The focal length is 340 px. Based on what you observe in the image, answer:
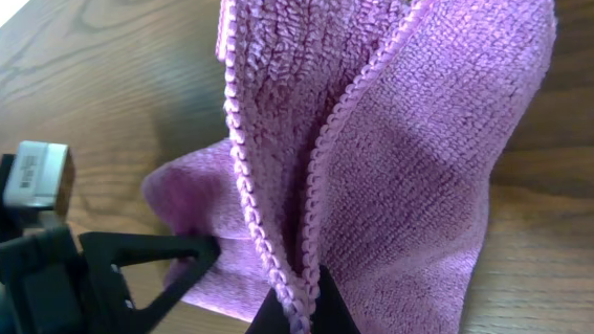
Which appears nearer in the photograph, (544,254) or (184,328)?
(544,254)

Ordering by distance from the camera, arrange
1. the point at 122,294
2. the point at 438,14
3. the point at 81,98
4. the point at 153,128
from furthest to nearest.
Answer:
the point at 81,98, the point at 153,128, the point at 122,294, the point at 438,14

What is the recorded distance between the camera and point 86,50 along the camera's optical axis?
37.7 centimetres

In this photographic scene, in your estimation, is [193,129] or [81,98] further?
[81,98]

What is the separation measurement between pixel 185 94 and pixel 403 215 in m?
0.21

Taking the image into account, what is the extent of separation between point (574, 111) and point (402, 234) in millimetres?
87

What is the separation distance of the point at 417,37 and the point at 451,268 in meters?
0.09

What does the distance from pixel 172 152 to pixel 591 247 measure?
0.26 metres

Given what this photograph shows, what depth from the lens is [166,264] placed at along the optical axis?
0.26m

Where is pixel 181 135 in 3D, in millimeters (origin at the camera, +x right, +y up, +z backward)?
(-91, 25, -270)

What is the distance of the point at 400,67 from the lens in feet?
0.43

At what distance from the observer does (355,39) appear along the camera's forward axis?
12.8 cm

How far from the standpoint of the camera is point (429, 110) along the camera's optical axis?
12.6cm

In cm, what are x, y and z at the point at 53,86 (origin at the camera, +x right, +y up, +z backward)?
(-29.6, 9.8, -41.4)

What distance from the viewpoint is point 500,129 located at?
0.12 m

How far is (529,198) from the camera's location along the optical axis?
141 millimetres

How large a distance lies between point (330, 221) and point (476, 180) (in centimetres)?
5.5

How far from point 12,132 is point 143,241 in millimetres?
422

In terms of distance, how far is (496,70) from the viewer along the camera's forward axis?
0.387ft

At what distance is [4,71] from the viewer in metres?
0.52

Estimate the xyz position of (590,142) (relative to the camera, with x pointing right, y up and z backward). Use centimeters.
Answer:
(11.6, 1.0, -13.2)

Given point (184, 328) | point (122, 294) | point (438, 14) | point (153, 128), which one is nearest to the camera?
point (438, 14)

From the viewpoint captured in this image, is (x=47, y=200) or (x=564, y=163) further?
(x=47, y=200)
